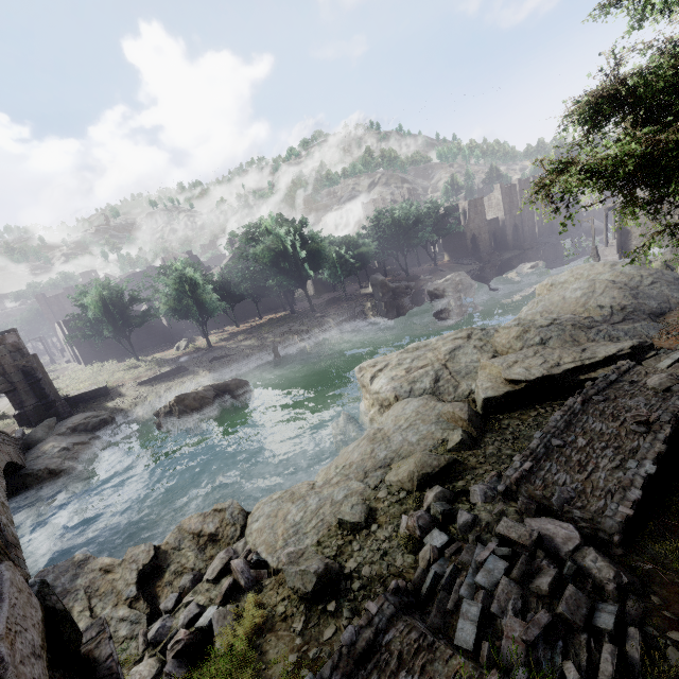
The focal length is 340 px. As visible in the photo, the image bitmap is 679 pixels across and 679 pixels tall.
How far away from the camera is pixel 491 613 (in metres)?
4.55

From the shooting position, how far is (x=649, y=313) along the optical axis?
15547 millimetres

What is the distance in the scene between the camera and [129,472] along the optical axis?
711 inches

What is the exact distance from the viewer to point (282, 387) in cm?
2525

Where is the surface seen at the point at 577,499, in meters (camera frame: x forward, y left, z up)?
(6.23, -4.37, -2.93)

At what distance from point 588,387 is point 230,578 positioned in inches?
396

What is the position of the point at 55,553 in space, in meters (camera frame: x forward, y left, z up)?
(12.60, 10.53, -7.94)

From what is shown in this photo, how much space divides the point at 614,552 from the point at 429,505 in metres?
3.11

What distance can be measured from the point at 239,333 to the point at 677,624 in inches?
1511

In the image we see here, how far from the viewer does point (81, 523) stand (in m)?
14.5

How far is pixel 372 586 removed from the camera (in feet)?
19.7

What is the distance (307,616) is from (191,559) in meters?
4.57

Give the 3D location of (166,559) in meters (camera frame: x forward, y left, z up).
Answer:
(9.03, 4.61, -5.86)

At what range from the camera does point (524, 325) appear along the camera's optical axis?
584 inches

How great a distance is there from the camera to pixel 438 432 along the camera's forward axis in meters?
10.5

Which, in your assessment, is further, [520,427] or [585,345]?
[585,345]

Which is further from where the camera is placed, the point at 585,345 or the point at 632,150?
the point at 585,345

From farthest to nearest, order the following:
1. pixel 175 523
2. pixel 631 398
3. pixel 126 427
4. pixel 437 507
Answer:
pixel 126 427 > pixel 175 523 > pixel 631 398 > pixel 437 507

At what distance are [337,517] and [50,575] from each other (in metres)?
8.06

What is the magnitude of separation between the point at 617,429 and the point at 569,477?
1.99 m

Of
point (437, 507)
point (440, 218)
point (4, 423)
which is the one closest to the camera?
point (437, 507)

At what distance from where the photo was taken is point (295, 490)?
9.62m

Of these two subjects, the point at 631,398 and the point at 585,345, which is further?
the point at 585,345
